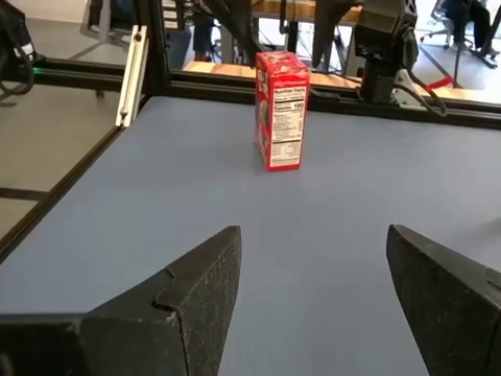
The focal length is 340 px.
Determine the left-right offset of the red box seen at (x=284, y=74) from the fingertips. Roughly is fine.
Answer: Roughly 0.02 m left.
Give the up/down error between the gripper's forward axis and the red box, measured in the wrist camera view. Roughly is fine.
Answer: Shift 0.04 m up to line up.
